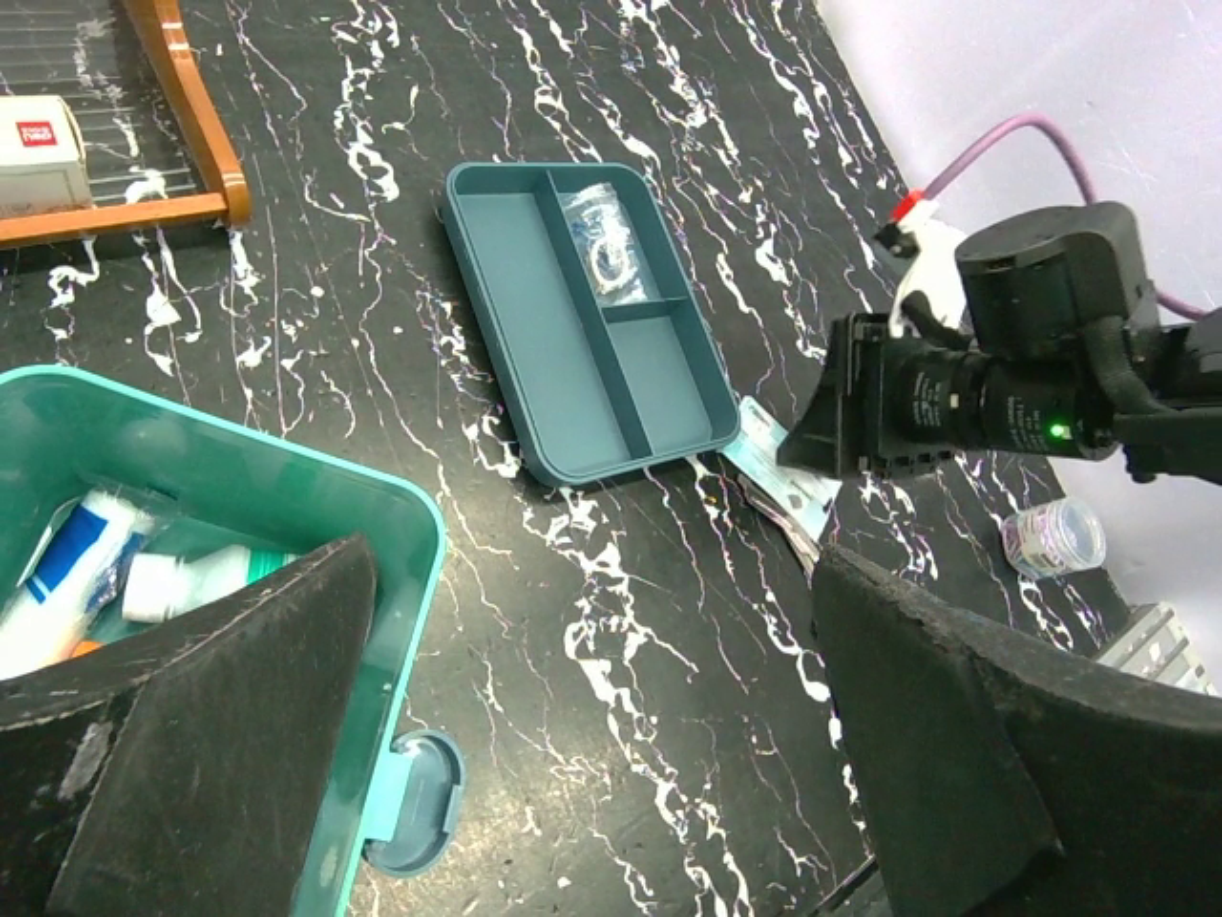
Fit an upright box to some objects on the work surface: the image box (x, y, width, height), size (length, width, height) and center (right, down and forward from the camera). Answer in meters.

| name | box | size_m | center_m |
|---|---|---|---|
| teal divided tray | [443, 162, 296, 323] | [0.214, 0.165, 0.028] | [-0.015, -0.096, 0.491] |

